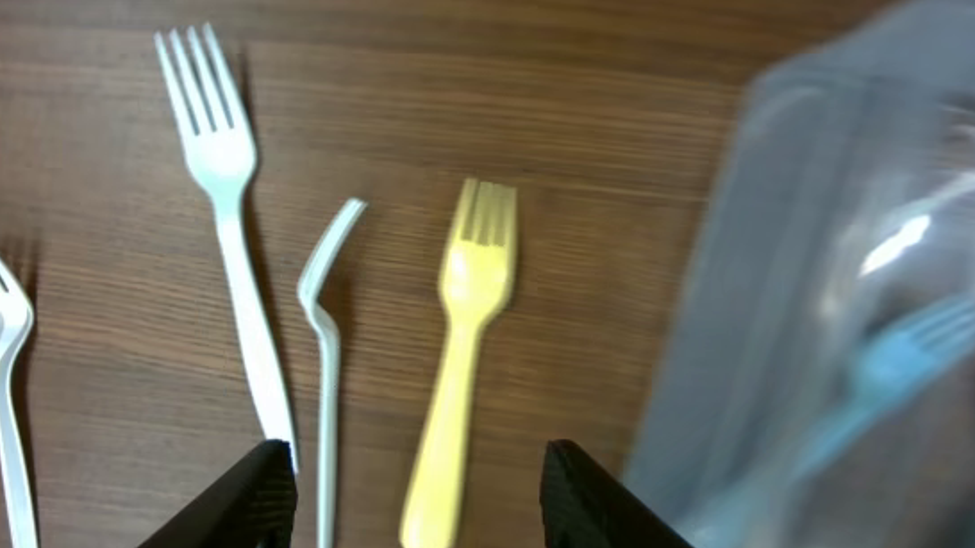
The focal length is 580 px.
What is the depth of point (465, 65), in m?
0.221
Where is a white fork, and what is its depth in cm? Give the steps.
Pixel: (218, 145)
Edge pixels: (188, 30), (296, 439)
Size in the image = √((296 - 188)² + (439 - 30)²) = 423 px
True size ≈ 16.9 cm
Depth = focal length · true size / size in the image = 580 · 16.9 / 423 = 23.2 cm
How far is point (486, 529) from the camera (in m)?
0.246
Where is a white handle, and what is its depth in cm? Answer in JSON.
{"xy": [254, 334], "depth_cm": 23.3}
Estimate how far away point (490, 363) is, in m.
0.236
